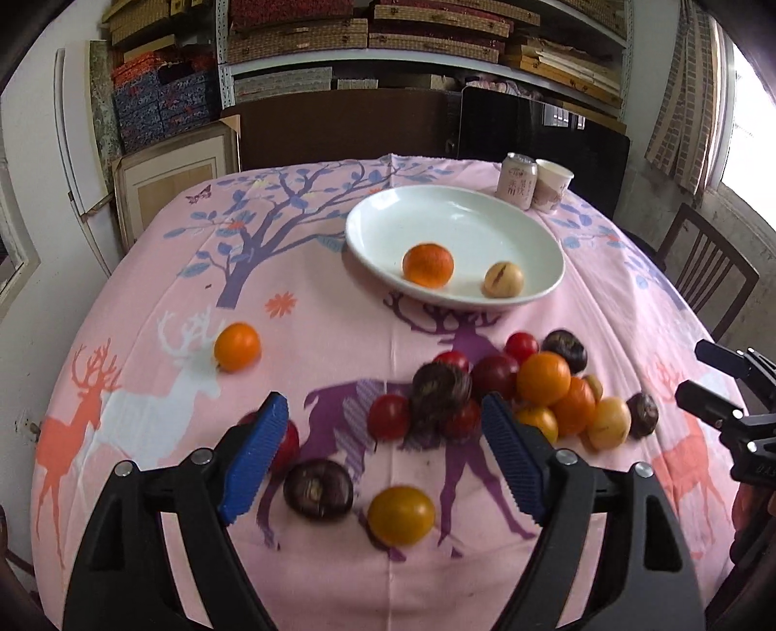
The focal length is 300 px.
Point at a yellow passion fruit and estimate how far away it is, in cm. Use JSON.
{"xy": [503, 279], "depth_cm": 25.9}
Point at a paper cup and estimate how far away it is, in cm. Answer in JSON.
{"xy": [552, 186], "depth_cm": 41.1}
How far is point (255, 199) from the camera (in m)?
0.442
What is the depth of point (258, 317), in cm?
26.4
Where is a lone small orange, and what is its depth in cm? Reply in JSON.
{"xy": [236, 346], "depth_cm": 21.1}
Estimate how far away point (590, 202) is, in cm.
115.4
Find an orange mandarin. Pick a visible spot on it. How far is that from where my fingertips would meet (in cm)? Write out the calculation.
Where the fingertips would meet: pixel (383, 397), depth ≈ 13.1 cm
Orange mandarin: pixel (428, 265), depth ≈ 25.8 cm
Forward = object depth − fingertip depth = 25.8 − 13.1 = 12.7 cm
Right of the fingertips ≈ 4.0 cm
Down from the fingertips ≈ -8.3 cm
Straight-line distance = √(forward² + right² + down²) = √(12.7² + 4.0² + (-8.3)²) = 15.7 cm
